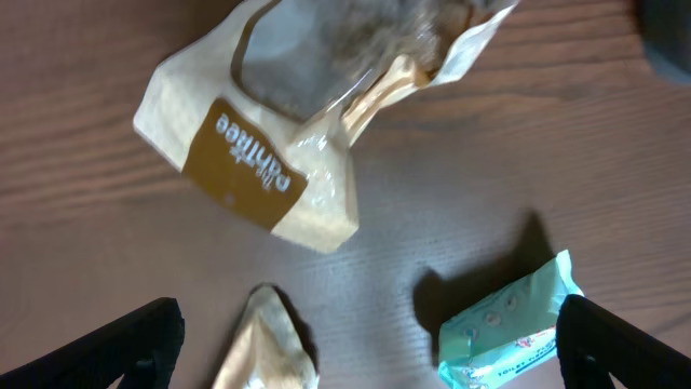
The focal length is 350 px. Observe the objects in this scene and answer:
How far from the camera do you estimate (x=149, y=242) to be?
240 millimetres

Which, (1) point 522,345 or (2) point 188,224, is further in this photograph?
(2) point 188,224

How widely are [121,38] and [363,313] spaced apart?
0.240 m

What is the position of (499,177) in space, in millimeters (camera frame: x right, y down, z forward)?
(104, -12, 240)

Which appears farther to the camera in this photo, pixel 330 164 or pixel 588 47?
pixel 588 47

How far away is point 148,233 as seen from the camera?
23.9 centimetres

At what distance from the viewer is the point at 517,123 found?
23.1 centimetres

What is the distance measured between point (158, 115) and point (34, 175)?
3.87 inches

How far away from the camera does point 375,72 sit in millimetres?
183

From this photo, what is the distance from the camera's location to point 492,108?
0.228 meters

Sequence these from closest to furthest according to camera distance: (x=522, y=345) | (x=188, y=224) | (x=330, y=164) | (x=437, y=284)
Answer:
1. (x=330, y=164)
2. (x=522, y=345)
3. (x=188, y=224)
4. (x=437, y=284)

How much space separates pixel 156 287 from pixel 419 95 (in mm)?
225

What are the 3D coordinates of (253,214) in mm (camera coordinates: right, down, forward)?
(-59, 12, 217)

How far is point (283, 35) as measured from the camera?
0.650ft

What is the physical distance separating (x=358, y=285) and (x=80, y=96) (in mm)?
219

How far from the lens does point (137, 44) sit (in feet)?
0.685

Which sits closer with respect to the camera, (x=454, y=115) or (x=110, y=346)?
(x=110, y=346)

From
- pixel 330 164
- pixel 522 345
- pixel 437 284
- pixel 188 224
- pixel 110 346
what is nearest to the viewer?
pixel 110 346

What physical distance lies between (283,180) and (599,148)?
21.4 cm

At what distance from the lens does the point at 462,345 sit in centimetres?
22.9

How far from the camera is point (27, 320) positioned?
251mm

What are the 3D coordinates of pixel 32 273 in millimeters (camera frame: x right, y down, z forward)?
(-220, 55, 242)

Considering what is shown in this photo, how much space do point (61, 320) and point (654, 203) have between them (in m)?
0.438
